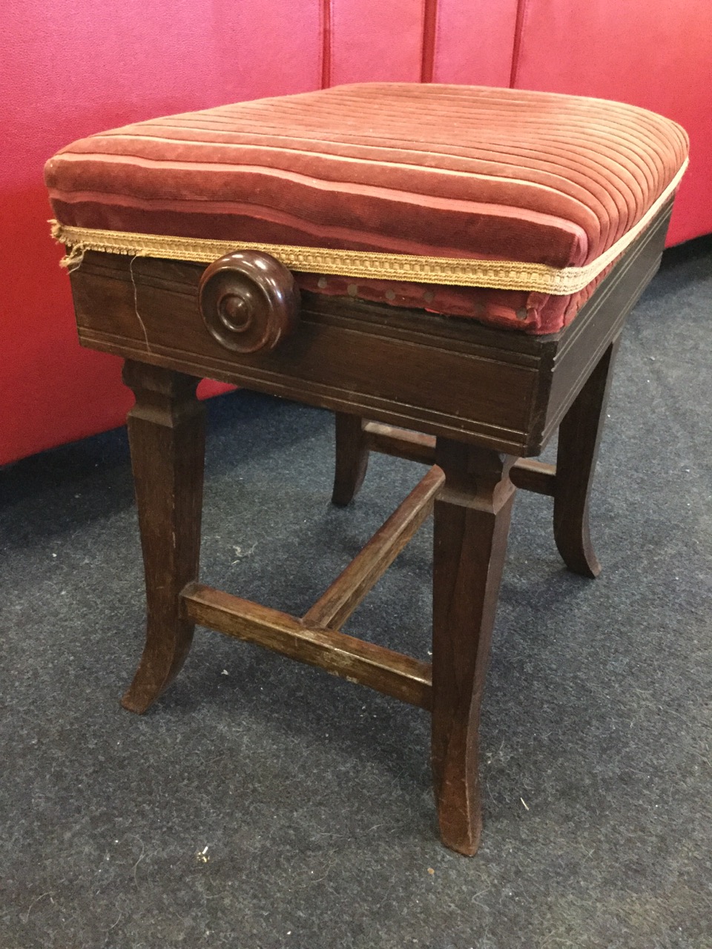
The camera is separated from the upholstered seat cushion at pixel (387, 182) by 83.7 cm.
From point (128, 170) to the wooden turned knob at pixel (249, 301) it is 14.8 cm.
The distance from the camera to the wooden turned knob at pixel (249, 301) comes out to 86.8 cm.
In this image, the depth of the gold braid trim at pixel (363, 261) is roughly 85.1 cm.
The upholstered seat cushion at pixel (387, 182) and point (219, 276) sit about 14.2 cm from each other.
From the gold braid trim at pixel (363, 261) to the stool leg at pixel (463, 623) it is 31.4 cm.
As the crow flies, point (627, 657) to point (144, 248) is 70.8 cm.
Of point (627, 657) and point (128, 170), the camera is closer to point (128, 170).
